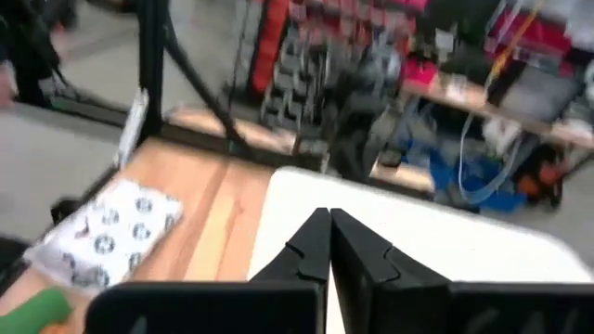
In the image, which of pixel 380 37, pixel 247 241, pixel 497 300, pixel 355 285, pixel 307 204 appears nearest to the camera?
pixel 497 300

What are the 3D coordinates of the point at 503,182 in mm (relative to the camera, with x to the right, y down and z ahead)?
(1885, 130, 2738)

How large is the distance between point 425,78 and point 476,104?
0.42 m

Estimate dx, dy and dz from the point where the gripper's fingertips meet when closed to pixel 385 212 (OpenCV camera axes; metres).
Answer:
(0.087, 0.031, 0.226)

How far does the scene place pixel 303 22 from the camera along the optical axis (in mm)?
2172

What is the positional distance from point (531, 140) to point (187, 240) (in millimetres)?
3094

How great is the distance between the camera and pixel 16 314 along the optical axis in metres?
0.30

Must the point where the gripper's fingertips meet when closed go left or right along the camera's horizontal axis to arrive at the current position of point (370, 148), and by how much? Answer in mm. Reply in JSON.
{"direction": "right", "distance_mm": 97}

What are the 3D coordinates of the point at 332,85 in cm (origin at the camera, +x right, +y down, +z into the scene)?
(6.1, -14.5, 53.0)

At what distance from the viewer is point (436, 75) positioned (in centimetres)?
255.8

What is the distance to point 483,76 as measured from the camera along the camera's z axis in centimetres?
254.2

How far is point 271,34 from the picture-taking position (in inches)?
89.76

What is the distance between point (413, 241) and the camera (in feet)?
1.16

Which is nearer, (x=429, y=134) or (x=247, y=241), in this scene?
(x=247, y=241)

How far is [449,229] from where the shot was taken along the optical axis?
34.5 cm

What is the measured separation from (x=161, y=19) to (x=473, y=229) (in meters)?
0.59

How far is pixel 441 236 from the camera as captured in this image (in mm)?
350

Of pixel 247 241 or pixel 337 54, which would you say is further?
pixel 337 54

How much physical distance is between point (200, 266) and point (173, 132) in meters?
0.35

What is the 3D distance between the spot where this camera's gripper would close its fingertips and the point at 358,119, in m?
0.37

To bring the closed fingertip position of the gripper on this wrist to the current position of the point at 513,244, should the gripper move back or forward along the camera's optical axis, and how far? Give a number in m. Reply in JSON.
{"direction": "forward", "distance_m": 0.247}

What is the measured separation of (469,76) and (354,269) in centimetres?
306.6

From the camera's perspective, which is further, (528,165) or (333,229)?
(528,165)

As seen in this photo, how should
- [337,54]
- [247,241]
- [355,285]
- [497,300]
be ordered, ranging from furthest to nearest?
1. [337,54]
2. [247,241]
3. [355,285]
4. [497,300]

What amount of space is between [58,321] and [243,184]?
0.36 m

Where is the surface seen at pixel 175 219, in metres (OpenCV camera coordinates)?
(-0.196, 0.082, 0.479)

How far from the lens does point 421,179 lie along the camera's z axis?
80.4 centimetres
